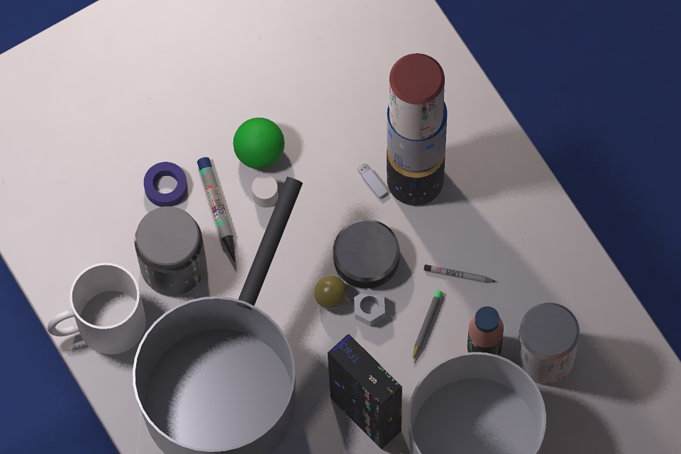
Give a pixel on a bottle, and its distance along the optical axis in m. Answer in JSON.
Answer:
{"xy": [485, 332], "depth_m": 3.651}

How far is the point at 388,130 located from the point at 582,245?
0.323m

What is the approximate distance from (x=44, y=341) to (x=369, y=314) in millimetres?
1075

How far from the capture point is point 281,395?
12.285 feet

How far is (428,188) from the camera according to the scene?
3.779 meters

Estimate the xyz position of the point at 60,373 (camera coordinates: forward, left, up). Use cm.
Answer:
(468.9, 44.3, -23.2)

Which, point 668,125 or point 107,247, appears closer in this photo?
point 107,247

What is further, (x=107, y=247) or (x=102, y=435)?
(x=102, y=435)

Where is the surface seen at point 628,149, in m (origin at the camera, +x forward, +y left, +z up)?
(4.805, -0.467, 0.126)

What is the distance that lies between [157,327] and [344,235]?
279 mm

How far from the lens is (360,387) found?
3.563 metres

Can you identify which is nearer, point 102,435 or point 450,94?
point 450,94

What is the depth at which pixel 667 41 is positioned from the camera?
4.870 meters

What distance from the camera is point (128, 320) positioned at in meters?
3.679

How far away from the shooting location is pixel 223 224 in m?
3.811

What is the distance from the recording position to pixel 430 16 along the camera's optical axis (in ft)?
12.879

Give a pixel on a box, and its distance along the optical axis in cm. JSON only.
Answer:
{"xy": [364, 391], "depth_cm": 355.5}

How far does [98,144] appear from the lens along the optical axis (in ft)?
12.698

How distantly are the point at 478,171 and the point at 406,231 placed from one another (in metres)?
0.125
